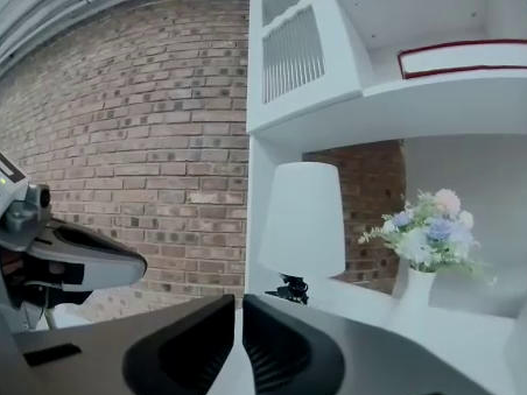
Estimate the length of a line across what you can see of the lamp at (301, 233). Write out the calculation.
Real span: about 12.7 cm
Edge pixels: (264, 233), (343, 233)
Apparent span = 343 - 264 = 79 px
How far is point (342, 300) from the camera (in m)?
0.459
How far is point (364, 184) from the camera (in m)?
0.714
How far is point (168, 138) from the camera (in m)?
0.694
